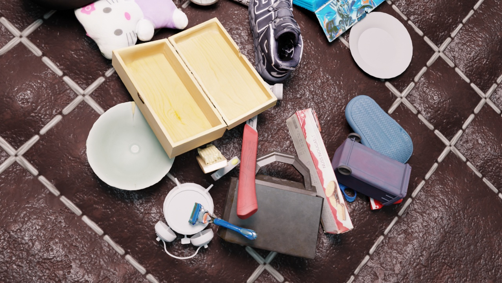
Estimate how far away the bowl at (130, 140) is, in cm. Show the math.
Opposite edges: (101, 114), (151, 185)
True size parallel to the image plane ≈ 17.7 cm
Apparent size = √((151 − 101)² + (185 − 114)²) = 87 px
Focal length ≈ 360 px
Depth = focal length × true size ÷ apparent size = 360 × 17.7 ÷ 87 = 73.2 cm
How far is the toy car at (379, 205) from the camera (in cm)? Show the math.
Opposite edges: (369, 198), (403, 199)
True size parallel to the image plane ≈ 8.0 cm
Apparent size = √((403 − 369)² + (199 − 198)²) = 34 px
Depth = focal length × true size ÷ apparent size = 360 × 8.0 ÷ 34 = 84.7 cm
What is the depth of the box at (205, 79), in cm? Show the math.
Opposite edges: (160, 39), (219, 137)
True size parallel to the image plane ≈ 23.7 cm
Apparent size = √((219 − 160)² + (137 − 39)²) = 114 px
Depth = focal length × true size ÷ apparent size = 360 × 23.7 ÷ 114 = 74.8 cm
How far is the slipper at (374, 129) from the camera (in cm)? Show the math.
Opposite edges: (347, 103), (408, 160)
True size parallel to the image plane ≈ 19.7 cm
Apparent size = √((408 − 347)² + (160 − 103)²) = 83 px
Depth = focal length × true size ÷ apparent size = 360 × 19.7 ÷ 83 = 85.4 cm
